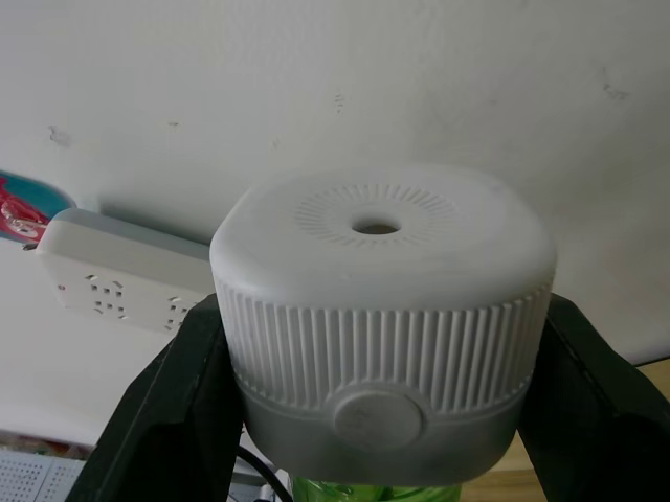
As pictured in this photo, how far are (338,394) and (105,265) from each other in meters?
0.178

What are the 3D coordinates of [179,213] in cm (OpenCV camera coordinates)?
(-8.0, -2.0, 21.2)

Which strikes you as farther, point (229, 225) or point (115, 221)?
point (115, 221)

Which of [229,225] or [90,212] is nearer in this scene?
[229,225]

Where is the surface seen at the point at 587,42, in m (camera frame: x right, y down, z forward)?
(0.072, -0.059, 0.112)

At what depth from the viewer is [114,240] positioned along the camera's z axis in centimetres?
20.1

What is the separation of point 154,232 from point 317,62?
0.129 metres

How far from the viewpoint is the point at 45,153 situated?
186mm

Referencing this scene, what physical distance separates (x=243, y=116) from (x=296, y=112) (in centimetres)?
2.1

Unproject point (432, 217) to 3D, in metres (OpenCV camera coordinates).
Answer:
(0.017, -0.006, 0.071)

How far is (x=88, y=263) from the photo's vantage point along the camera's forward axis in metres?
0.197

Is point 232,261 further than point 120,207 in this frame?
No

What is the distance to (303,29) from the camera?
124mm

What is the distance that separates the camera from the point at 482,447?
2.66 inches

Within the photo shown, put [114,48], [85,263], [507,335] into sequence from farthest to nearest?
[85,263], [114,48], [507,335]

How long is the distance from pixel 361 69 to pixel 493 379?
10.5 cm

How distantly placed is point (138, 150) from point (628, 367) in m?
0.184

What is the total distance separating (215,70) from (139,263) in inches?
4.23

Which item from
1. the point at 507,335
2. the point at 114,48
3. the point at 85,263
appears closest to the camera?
the point at 507,335

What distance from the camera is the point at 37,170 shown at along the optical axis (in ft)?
0.647

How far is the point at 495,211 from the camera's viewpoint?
0.070m

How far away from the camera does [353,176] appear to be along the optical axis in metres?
0.088

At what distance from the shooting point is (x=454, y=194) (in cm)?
7.8
